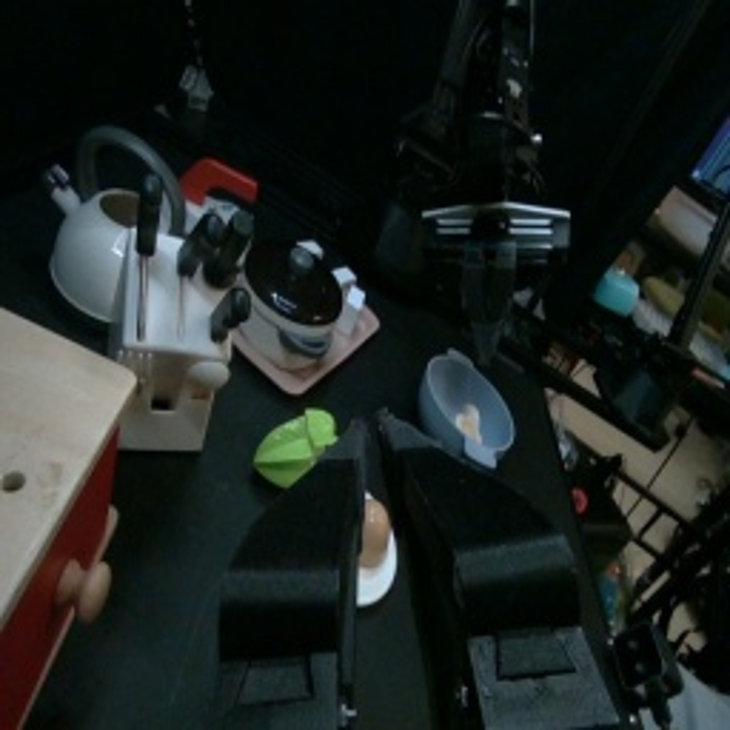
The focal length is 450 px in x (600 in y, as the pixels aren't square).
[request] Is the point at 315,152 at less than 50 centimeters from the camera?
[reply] nope
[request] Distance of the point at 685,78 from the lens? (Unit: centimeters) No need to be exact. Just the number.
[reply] 60
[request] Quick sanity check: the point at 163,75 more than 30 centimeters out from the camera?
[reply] yep
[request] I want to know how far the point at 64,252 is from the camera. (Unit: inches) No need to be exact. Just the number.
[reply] 14
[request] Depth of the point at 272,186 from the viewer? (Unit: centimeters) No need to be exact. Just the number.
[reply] 64
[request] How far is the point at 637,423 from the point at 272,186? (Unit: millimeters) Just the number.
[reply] 607
